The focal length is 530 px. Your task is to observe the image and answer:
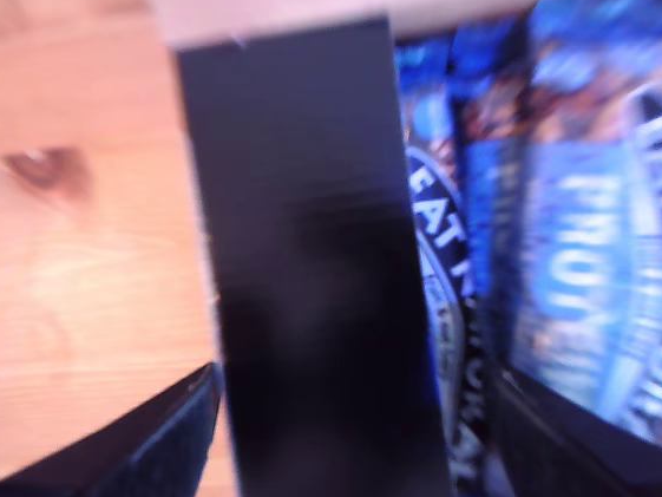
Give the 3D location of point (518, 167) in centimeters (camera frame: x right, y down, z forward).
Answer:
(4.7, -2.0, 13.3)

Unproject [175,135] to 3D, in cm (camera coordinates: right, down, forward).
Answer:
(-6.3, -4.6, 21.8)

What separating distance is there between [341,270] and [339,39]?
0.05 meters

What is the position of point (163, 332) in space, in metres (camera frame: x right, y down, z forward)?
(-0.070, 0.035, 0.222)

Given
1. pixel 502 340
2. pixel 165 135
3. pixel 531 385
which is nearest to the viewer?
pixel 531 385

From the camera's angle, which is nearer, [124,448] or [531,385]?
[124,448]

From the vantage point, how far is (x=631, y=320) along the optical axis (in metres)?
0.12

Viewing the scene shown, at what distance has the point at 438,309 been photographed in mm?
140

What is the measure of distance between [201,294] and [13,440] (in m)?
0.11

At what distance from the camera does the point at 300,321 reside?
12.6 cm

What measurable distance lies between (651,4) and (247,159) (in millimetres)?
98

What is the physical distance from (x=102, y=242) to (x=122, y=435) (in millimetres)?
148

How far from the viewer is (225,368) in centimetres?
12.9

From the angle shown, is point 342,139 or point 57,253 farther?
point 57,253

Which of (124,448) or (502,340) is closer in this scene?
(124,448)

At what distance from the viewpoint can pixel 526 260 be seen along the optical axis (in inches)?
5.05

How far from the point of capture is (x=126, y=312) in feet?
0.74

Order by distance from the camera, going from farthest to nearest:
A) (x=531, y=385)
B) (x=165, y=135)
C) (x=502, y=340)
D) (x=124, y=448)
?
(x=165, y=135)
(x=502, y=340)
(x=531, y=385)
(x=124, y=448)

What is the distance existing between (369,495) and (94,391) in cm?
15.2

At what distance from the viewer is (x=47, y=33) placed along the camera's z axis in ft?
0.74

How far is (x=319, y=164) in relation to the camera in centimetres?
12.6

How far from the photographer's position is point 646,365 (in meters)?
0.12

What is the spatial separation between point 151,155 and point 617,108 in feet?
0.56
